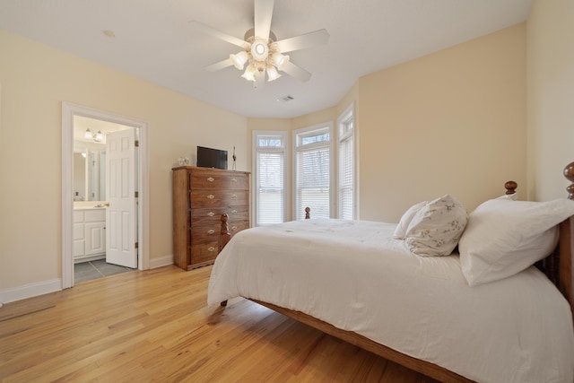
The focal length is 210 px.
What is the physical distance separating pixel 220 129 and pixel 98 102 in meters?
1.77

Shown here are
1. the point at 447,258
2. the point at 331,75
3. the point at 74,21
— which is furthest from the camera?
the point at 331,75

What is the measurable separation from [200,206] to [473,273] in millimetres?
3100

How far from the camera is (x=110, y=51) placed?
7.98 feet

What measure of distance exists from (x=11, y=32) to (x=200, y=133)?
211 centimetres

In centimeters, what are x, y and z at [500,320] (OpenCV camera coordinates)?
(86, 52, 86)

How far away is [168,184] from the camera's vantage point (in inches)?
132

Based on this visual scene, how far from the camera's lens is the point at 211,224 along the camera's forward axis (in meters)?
3.33

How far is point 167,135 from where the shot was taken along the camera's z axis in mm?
3336

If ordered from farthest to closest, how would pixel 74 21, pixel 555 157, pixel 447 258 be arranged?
1. pixel 74 21
2. pixel 555 157
3. pixel 447 258

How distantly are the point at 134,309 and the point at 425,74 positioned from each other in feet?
12.9

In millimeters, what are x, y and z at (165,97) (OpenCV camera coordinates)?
(-1876, -1454, 3303)

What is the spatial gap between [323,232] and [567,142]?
164cm

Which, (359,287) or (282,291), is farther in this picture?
(282,291)

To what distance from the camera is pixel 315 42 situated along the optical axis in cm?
173

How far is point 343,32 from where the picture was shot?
2.14 m

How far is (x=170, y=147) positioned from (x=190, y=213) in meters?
1.13

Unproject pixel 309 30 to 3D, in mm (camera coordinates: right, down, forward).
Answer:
(225, -1589, 2105)

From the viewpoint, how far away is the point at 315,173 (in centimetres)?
432

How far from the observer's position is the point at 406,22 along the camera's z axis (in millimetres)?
2016

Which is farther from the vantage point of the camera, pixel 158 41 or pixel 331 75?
pixel 331 75

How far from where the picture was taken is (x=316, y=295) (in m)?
1.39
